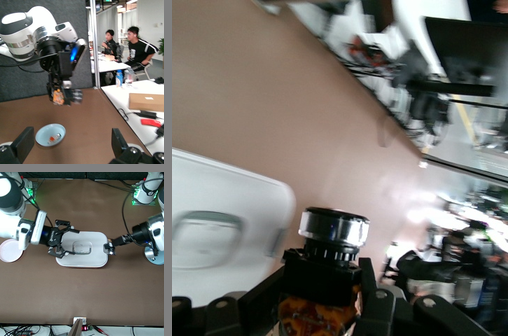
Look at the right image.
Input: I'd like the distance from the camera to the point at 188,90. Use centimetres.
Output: about 48.4 cm
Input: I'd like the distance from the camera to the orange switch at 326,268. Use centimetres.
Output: about 13.0 cm
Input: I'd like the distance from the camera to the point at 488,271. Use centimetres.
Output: about 29.0 cm
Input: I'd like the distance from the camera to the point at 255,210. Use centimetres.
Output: about 47.8 cm
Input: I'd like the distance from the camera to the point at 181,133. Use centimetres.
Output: about 49.5 cm
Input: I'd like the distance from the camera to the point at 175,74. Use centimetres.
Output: about 46.2 cm
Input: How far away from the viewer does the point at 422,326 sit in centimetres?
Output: about 10.1 cm
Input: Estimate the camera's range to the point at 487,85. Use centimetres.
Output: about 99.2 cm
